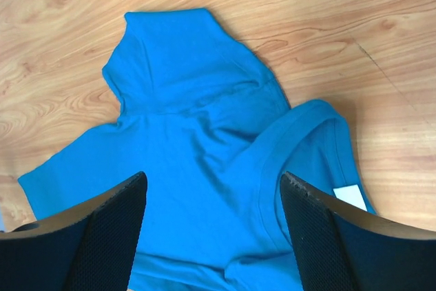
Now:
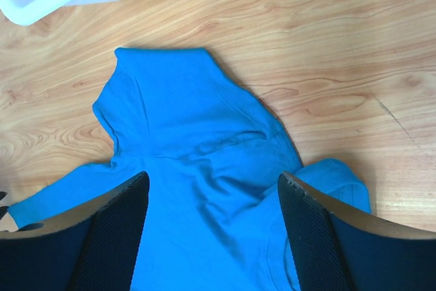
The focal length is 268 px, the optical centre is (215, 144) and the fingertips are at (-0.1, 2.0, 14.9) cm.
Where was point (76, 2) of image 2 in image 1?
out of view
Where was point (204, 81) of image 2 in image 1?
[205, 39]
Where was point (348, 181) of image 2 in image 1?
[330, 115]
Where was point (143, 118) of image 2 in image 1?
[148, 78]
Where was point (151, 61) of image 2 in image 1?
[157, 23]
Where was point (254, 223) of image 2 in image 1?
[247, 170]
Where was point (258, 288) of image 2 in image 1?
[250, 234]
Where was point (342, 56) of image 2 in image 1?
[326, 6]
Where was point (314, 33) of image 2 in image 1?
out of view
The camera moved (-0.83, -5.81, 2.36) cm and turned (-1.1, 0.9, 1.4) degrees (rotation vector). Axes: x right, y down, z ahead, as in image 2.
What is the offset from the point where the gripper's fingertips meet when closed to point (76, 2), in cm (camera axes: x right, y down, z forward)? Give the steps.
In image 1: out of view, so can't triangulate
Depth ≈ 23.8 cm
Right of the camera ≈ -12.6 cm
Down from the camera ≈ -12.8 cm
From the fingertips = (right, down, depth) − fingertips = (-12.6, -12.8, 23.8) − (-0.1, 2.0, 14.9) = (-12.5, -14.8, 8.9) cm
Would closing now pinch that exact spot? no
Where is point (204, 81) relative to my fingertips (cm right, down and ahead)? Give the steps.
In image 1: (205, 39)
Lens distortion: small
Corrected for the turn = (205, 39) rotated by (1.1, -0.9, -1.4) degrees = (198, 33)
Disparity in y = 33 − 81 = -48 px
Pixels from centre = 33 − 144 = -111 px
Depth = (focal length × move down − pixels from centre × move ahead) / disparity = (268 × (-5.81) − (-111) × 2.36) / (-48) = (-1557.08 − (-261.96)) / (-48) = -1295.12 / (-48) = 27.0 cm
Right of the camera = (x − centre x) × depth / focal length = (204 − 215) × 27.0 / 268 = -1.1 cm
Down from the camera = (y − centre y) × depth / focal length = (81 − 144) × 27.0 / 268 = -6.3 cm
From the fingertips = (right, down, depth) − fingertips = (-1.1, -6.3, 27.0) − (-0.1, 2.0, 14.9) = (-1.0, -8.3, 12.1) cm
Would closing now pinch that exact spot? no
